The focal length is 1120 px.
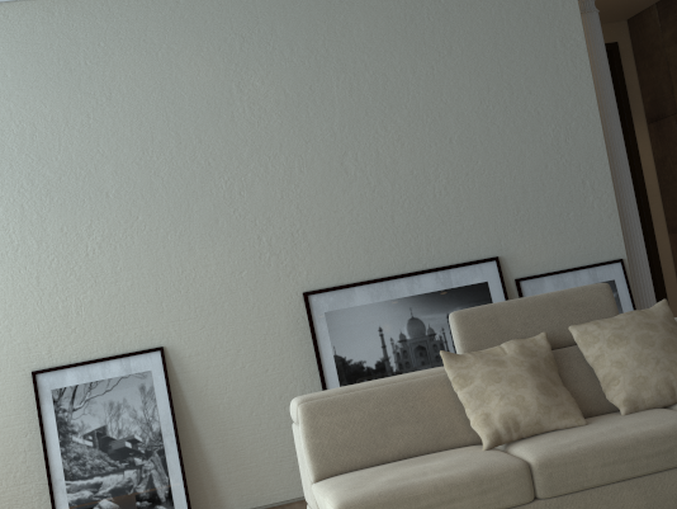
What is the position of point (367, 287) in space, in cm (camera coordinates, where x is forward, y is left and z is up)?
(647, -17, -19)

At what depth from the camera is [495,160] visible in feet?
21.9

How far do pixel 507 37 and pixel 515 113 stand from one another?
0.47 metres

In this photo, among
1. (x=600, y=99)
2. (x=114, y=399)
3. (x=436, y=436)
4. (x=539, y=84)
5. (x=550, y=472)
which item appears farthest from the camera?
(x=600, y=99)

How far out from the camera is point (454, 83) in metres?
6.64

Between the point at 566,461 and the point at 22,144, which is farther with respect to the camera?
the point at 22,144

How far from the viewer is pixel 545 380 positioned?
4.81m

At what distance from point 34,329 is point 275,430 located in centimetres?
142

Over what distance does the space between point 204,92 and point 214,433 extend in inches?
75.1

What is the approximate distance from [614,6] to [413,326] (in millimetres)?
4231

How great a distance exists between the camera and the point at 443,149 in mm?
6610

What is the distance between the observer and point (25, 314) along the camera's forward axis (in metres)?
6.16

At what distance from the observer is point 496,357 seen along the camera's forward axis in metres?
4.88

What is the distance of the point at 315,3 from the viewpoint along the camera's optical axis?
6516 millimetres

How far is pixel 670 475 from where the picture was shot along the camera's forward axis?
4.42 meters

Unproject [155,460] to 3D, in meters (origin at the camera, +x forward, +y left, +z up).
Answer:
(6.12, 0.98, -1.10)

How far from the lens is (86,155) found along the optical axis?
20.5 feet

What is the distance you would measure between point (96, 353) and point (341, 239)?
1.49 m

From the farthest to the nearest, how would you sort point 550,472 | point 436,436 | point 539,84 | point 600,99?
point 600,99 → point 539,84 → point 436,436 → point 550,472

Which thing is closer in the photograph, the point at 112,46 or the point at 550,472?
the point at 550,472

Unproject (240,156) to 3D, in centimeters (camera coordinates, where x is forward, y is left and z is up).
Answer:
(640, 56, 55)

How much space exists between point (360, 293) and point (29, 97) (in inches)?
83.7

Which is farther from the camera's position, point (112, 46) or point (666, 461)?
point (112, 46)
